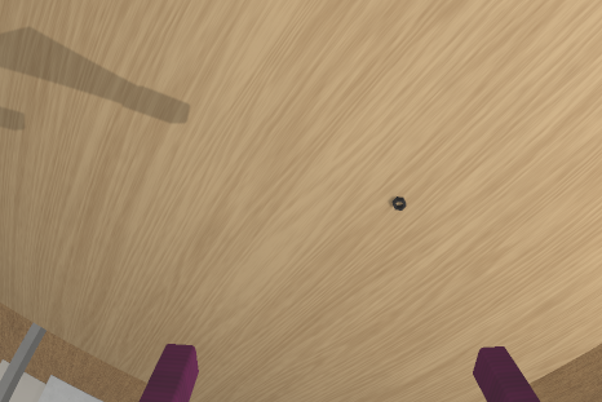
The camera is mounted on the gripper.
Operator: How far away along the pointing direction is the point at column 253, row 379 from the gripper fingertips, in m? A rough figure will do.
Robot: 0.33 m
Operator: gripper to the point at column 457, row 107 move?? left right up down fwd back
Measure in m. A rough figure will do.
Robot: right: 0.09 m / up: 0.08 m / forward: 0.17 m
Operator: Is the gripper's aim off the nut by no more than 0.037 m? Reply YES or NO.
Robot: NO
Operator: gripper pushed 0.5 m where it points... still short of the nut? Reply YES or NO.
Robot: NO
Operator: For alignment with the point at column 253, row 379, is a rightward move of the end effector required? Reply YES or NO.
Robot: NO
